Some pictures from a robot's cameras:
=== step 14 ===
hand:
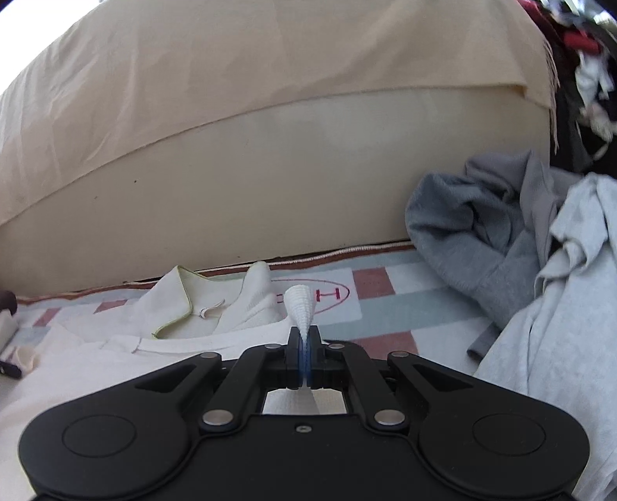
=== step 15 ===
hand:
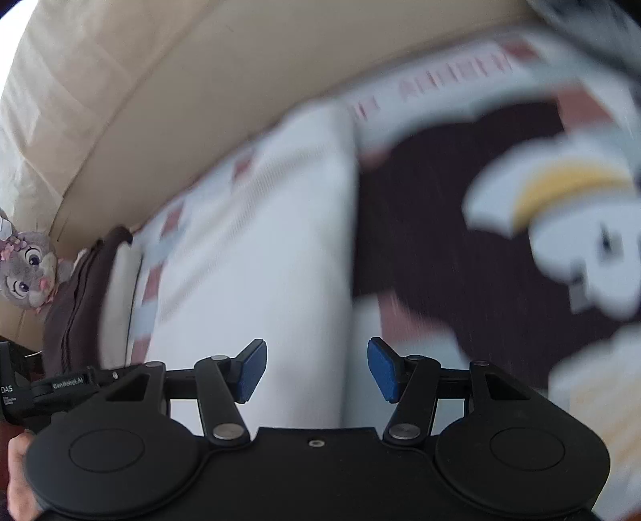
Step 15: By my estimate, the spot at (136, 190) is 526 mm from the camera.
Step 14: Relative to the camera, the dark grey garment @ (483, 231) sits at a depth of 339 mm.
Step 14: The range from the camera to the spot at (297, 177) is 376 mm.
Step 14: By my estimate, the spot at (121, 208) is 394 mm from the camera.
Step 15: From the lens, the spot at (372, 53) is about 321 mm away.
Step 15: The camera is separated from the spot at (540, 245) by 145 mm.
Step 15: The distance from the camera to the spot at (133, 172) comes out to 484 mm.
